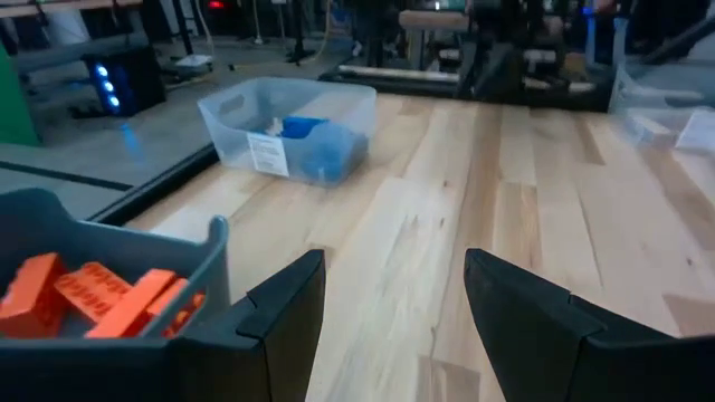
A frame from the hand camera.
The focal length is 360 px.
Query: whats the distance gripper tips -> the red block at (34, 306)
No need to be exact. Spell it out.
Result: Two hundred sixty-six millimetres.
